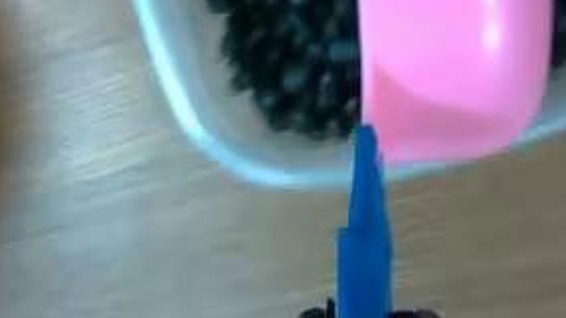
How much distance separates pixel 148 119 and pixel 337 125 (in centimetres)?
10.7

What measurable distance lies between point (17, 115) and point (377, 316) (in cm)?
25.6

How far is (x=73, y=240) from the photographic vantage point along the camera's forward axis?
303 mm

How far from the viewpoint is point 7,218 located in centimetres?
30.9

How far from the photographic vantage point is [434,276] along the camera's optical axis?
261 millimetres

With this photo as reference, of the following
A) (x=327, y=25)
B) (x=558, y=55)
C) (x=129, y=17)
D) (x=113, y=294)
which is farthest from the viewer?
(x=113, y=294)

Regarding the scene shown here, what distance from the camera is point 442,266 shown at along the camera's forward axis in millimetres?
260

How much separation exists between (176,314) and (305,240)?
0.07m

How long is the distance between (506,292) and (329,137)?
0.11 meters

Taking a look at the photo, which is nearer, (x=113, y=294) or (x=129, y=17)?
(x=129, y=17)

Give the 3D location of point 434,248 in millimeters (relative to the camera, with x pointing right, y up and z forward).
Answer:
(61, -36, 259)

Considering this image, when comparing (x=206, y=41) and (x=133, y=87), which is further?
(x=133, y=87)

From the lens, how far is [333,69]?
20.5cm

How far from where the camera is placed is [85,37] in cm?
28.5

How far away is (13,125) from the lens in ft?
0.99

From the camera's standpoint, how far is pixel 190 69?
0.20m

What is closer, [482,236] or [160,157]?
[482,236]

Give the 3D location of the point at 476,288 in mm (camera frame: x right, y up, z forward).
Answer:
(77, -52, 257)

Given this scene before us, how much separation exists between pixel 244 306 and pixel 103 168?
0.276ft

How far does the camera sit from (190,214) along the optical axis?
0.936 ft

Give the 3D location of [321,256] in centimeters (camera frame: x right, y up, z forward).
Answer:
(1.7, -4.0, 27.3)

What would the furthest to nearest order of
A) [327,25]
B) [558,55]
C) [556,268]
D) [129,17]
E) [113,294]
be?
[113,294], [129,17], [556,268], [327,25], [558,55]

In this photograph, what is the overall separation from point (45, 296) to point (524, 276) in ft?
0.68
